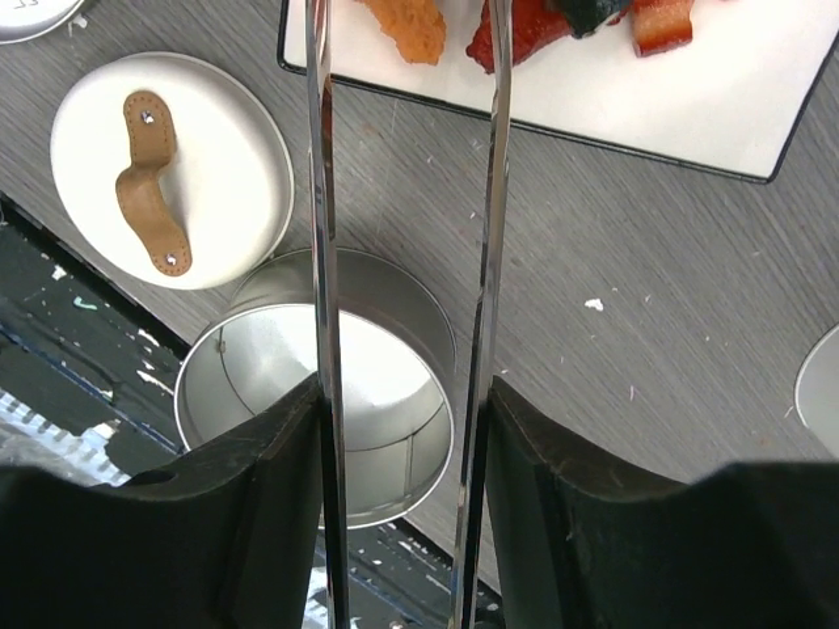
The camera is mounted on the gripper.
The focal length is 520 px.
**I'm about to grab the lid at (171, 156). How wide is it (mm)?**
Roughly 107 mm.

**closest to cam between the food at (412, 22) and the lid at (171, 156)?**
The food.

